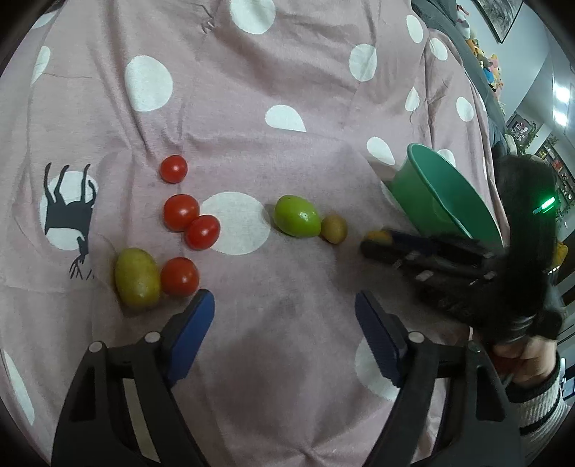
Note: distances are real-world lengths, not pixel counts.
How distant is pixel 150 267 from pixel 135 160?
0.403 ft

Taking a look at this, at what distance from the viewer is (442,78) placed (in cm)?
33.8

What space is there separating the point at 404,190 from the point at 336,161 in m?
0.094

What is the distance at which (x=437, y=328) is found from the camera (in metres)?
0.151

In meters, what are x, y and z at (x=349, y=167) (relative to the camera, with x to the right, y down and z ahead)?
(0.077, -0.084, 0.260)

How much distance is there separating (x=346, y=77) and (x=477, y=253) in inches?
12.35

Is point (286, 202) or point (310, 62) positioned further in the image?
point (310, 62)

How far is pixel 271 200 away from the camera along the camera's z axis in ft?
0.728

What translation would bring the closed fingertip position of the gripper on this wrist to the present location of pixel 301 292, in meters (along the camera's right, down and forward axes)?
(0.011, 0.011, 0.041)

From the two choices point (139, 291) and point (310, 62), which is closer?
point (139, 291)

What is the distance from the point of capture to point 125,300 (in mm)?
105

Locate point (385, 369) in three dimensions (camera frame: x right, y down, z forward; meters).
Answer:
(0.039, 0.054, 0.070)

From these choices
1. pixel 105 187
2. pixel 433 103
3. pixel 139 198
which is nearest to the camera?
pixel 105 187

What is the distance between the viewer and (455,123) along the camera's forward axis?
383mm

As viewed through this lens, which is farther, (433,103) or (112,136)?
(433,103)

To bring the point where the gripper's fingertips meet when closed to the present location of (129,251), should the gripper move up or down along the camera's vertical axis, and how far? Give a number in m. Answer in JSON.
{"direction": "up", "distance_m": 0.024}

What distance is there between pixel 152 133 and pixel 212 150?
7.1 centimetres

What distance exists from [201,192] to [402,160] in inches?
15.59

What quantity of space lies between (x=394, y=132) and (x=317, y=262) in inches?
14.76

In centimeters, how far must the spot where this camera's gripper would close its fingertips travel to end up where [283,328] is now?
3.8

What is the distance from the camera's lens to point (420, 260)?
0.132m

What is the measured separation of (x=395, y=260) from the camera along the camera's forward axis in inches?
5.77

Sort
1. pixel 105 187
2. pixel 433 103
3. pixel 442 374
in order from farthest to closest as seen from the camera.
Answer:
pixel 433 103, pixel 105 187, pixel 442 374

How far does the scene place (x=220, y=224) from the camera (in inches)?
7.41

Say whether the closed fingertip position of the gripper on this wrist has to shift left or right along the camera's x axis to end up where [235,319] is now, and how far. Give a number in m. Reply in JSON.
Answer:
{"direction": "left", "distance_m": 0.036}

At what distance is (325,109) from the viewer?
0.313m

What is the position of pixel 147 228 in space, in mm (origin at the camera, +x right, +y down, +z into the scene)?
(-120, -6, 160)
